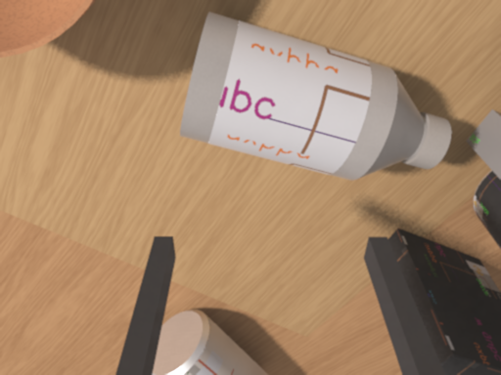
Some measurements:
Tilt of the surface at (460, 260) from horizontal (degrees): 90 deg
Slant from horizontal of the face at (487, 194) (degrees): 90 deg
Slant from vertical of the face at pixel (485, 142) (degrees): 0 deg
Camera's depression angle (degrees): 55 deg
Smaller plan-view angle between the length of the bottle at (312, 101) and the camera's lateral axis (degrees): 16 deg
